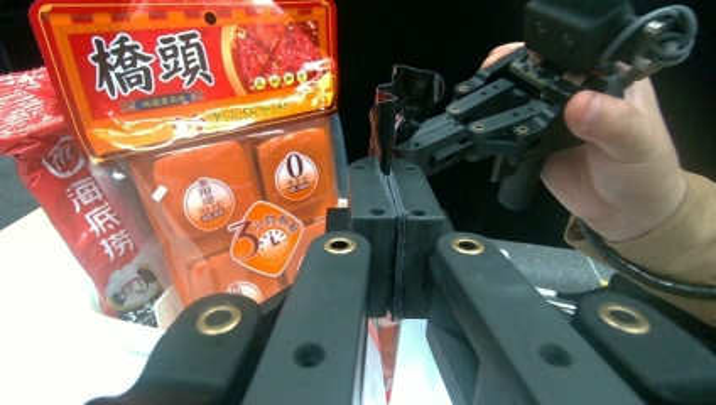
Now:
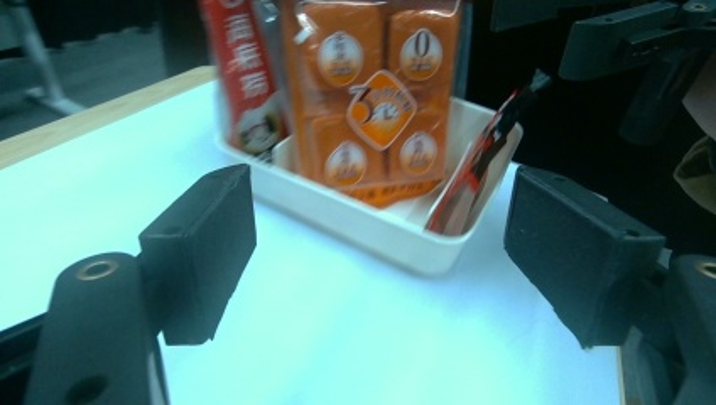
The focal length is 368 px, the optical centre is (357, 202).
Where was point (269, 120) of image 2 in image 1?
[142, 273]
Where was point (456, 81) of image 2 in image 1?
[339, 188]
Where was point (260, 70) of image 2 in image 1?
[120, 228]
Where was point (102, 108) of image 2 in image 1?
out of view
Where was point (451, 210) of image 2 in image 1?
hidden
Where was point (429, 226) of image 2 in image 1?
hidden
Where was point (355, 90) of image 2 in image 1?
[233, 227]
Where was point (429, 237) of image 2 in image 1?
hidden
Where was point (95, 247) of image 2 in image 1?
out of view
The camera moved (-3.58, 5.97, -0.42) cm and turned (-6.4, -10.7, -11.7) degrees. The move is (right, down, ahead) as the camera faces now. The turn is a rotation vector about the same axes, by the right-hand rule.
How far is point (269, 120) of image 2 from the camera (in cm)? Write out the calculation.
Match in image 1: (142, 273)
Lens distortion: small
Without the rotation = (142, 273) rotated by (6.4, 10.7, 11.7) degrees = (222, 193)
Parallax in y = 193 − 120 = 73 px
Pixels from centre = 193 − 202 = -9 px
Depth = (focal length × move down − pixels from centre × move ahead) / parallax = (368 × 5.97 − (-9) × (-0.42)) / 73 = (2196.96 − 3.78) / 73 = 2193.18 / 73 = 30.0 cm
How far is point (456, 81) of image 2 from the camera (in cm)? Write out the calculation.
Match in image 1: (339, 188)
Lens distortion: small
Without the rotation = (339, 188) rotated by (6.4, 10.7, 11.7) degrees = (415, 150)
Parallax in y = 150 − 81 = 69 px
Pixels from centre = 150 − 202 = -52 px
Depth = (focal length × move down − pixels from centre × move ahead) / parallax = (368 × 5.97 − (-52) × (-0.42)) / 69 = (2196.96 − 21.84) / 69 = 2175.12 / 69 = 31.5 cm
